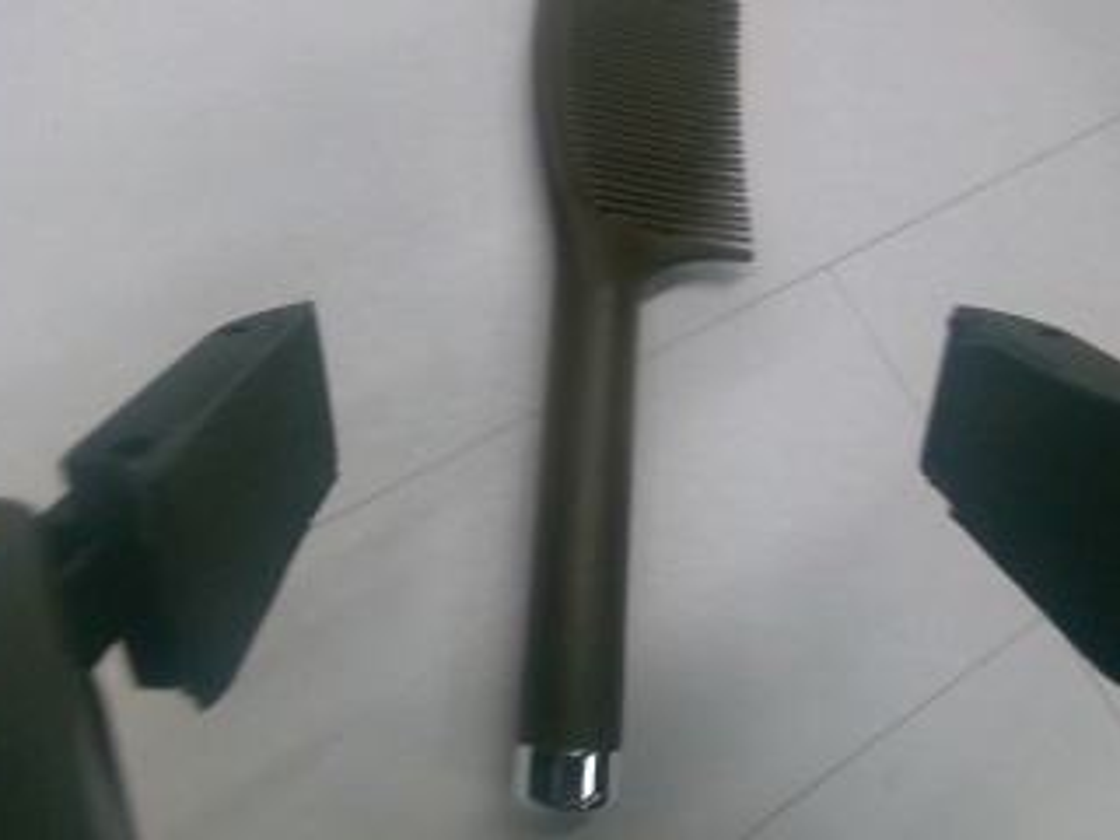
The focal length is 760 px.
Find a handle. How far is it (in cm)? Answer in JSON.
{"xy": [579, 596], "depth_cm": 14.4}
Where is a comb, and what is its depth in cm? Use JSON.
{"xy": [635, 57], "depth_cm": 18.3}
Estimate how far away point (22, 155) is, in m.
0.16
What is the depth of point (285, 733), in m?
0.14
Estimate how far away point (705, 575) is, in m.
0.16
